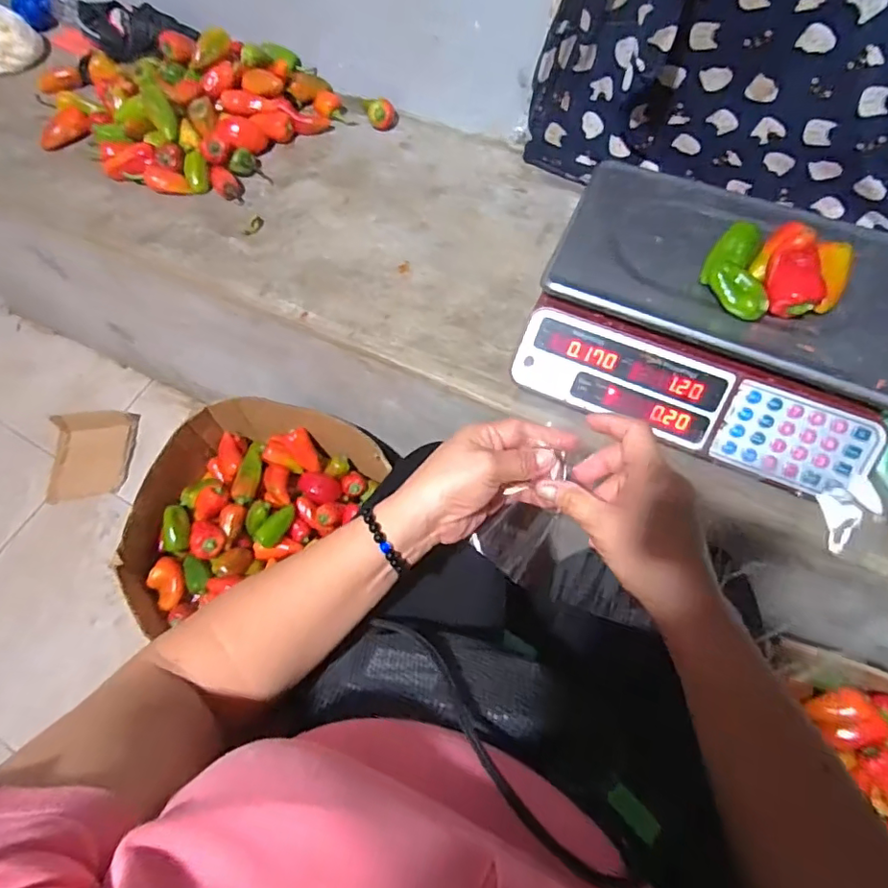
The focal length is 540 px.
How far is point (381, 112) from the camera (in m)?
0.845
